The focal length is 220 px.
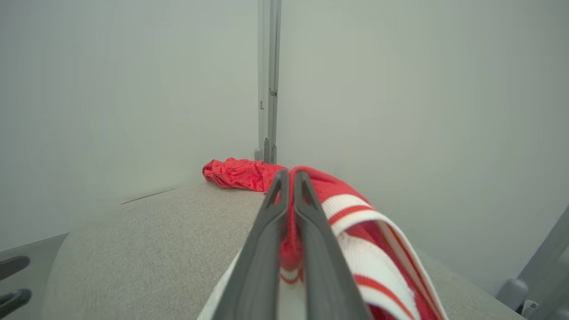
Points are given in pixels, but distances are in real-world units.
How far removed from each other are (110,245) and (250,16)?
852mm

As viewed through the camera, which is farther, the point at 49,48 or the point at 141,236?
the point at 49,48

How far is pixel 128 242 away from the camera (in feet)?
1.121

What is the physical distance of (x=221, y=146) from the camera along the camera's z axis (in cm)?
93.3

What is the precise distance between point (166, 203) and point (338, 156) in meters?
0.589

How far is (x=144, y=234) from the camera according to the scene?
356 millimetres

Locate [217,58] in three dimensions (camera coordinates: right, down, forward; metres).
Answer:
(-0.247, -0.372, 0.803)

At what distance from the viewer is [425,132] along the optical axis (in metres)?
0.562

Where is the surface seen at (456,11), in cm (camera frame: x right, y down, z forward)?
(37.5, -32.1, 45.5)

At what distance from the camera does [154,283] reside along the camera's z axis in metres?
0.279

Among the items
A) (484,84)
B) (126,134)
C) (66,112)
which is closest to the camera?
(484,84)

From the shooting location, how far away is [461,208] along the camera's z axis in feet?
1.717

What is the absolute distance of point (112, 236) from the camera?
1.170ft

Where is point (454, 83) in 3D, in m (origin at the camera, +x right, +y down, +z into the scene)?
(0.390, -0.173, 0.489)

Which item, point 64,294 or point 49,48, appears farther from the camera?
point 49,48

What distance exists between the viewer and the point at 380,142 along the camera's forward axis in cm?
67.0

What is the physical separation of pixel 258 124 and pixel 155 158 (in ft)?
1.458

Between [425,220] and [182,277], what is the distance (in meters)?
0.615

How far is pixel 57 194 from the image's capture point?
24.94 inches

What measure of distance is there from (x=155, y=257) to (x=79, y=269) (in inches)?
4.41

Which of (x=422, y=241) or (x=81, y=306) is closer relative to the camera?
(x=81, y=306)

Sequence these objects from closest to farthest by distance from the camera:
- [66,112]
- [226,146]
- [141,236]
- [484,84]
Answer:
[141,236], [484,84], [66,112], [226,146]

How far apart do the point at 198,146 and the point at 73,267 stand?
1.978ft
